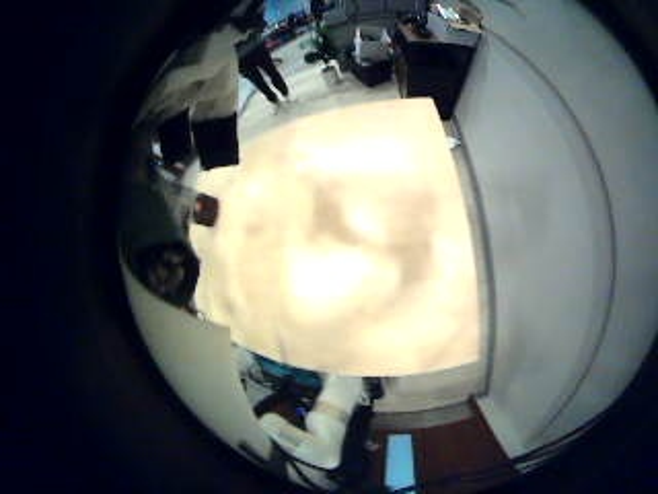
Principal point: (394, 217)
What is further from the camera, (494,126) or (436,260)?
(494,126)

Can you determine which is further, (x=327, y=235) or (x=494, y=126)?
(x=494, y=126)

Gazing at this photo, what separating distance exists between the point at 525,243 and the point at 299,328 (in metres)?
0.945

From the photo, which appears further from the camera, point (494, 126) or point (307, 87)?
point (307, 87)

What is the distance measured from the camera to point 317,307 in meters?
0.308

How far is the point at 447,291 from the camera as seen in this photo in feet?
1.028

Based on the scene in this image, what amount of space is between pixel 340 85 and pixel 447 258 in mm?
2049

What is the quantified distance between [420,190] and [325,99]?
173.6cm

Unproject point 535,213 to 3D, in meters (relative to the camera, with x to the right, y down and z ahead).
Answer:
(0.624, -0.020, 0.532)

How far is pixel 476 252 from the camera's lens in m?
1.007

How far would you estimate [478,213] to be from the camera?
3.418 ft

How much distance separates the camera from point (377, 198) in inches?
13.90

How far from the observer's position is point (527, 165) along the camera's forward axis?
21.18 inches

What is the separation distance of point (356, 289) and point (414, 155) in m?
0.347

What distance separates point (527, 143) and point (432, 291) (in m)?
0.733

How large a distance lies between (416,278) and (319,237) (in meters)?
0.240

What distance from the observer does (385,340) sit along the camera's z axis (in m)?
0.293

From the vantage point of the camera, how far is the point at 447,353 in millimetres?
282

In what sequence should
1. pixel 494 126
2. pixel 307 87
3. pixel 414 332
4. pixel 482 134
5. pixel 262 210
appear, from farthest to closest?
pixel 307 87 → pixel 482 134 → pixel 494 126 → pixel 262 210 → pixel 414 332

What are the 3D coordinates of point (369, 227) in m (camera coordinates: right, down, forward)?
(-0.059, 0.022, 0.341)

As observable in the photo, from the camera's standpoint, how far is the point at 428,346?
0.288m

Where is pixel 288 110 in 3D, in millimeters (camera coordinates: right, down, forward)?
(-1224, -1236, 1306)

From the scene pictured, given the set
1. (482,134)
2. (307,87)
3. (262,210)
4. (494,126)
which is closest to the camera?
(262,210)
